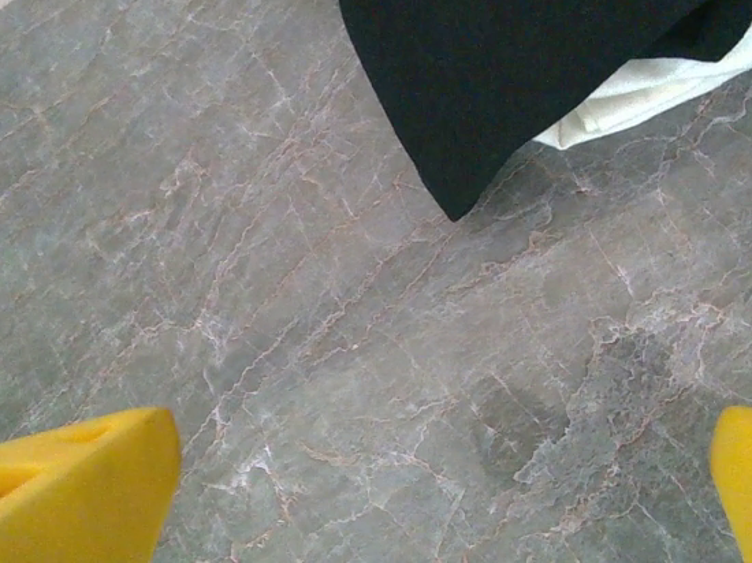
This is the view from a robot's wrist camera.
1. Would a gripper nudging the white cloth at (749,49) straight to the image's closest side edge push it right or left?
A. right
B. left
A. right
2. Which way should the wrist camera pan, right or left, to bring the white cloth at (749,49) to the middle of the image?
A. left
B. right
B. right
